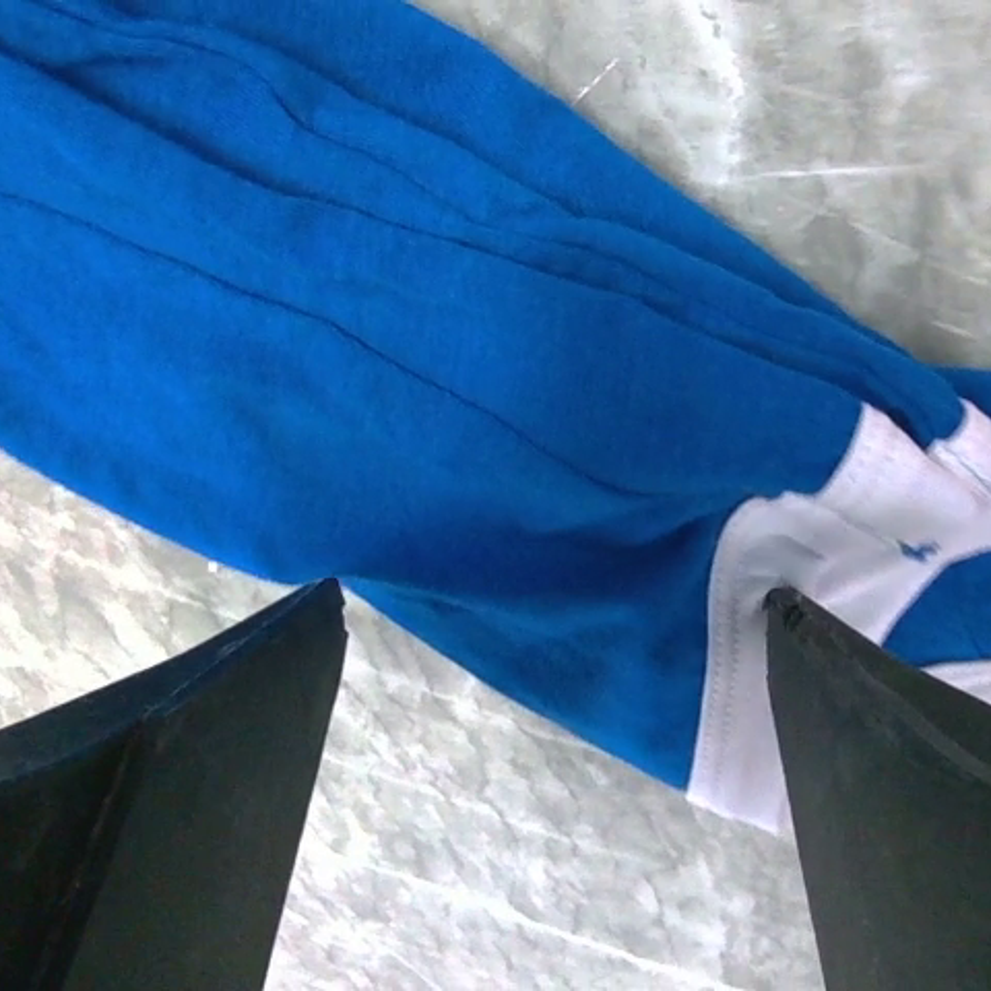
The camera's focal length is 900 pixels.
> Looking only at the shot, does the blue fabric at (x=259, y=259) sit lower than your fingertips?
No
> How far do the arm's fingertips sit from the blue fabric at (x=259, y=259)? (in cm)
Roughly 7.1 centimeters
